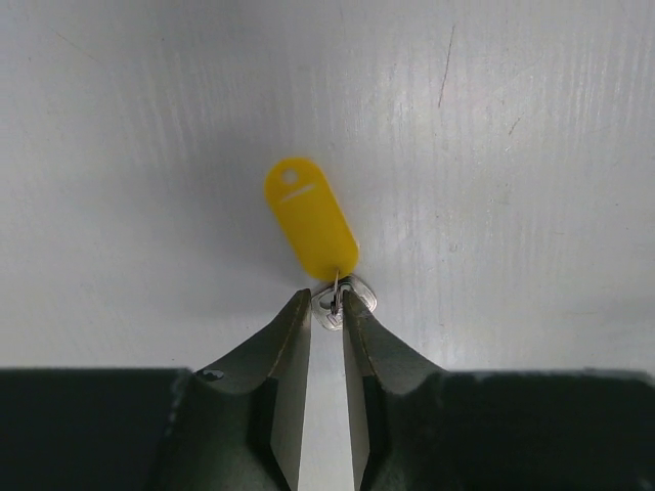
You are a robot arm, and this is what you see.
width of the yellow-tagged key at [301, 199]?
2.1 cm
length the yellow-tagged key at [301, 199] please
4.8 cm
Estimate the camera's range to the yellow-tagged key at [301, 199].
13.9 cm
